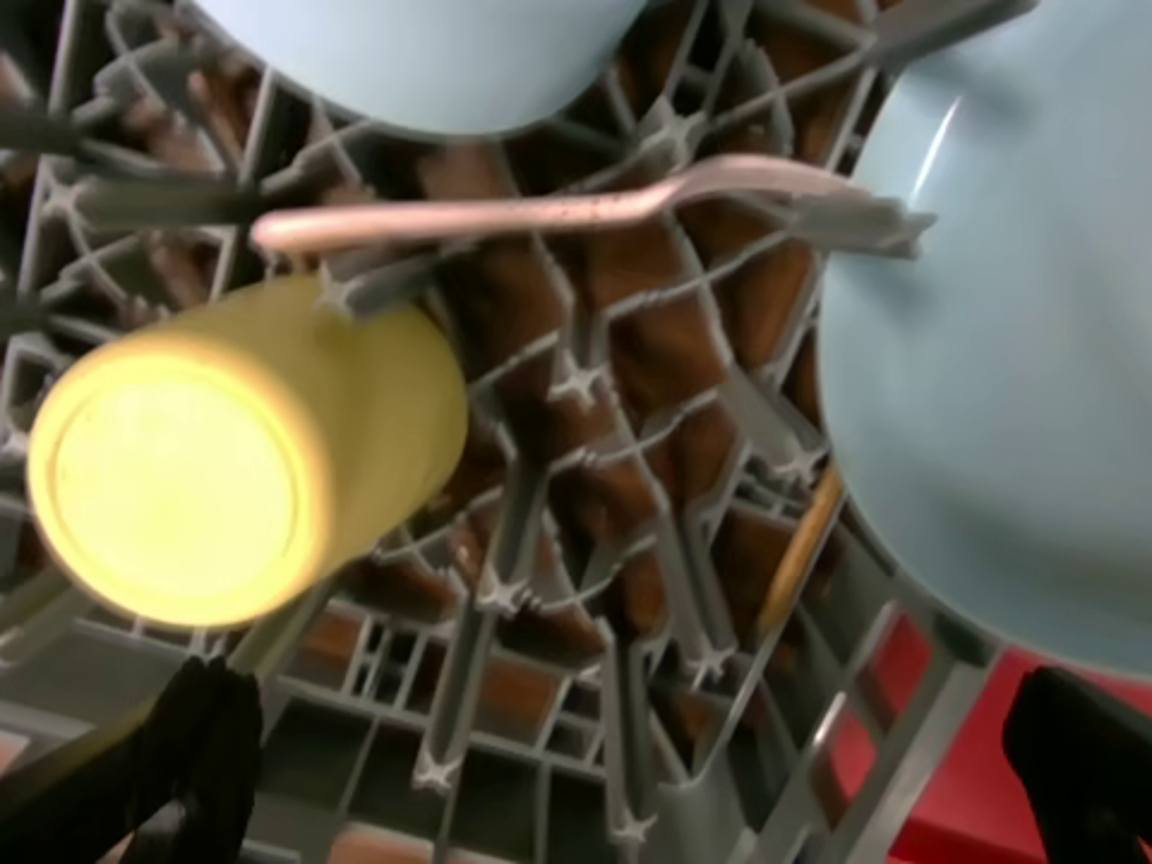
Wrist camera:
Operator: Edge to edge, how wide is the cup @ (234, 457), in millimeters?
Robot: Looks like 54 mm.
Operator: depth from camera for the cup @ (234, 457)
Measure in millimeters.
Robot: Roughly 136 mm.
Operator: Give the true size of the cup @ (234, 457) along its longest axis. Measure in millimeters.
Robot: 99 mm.
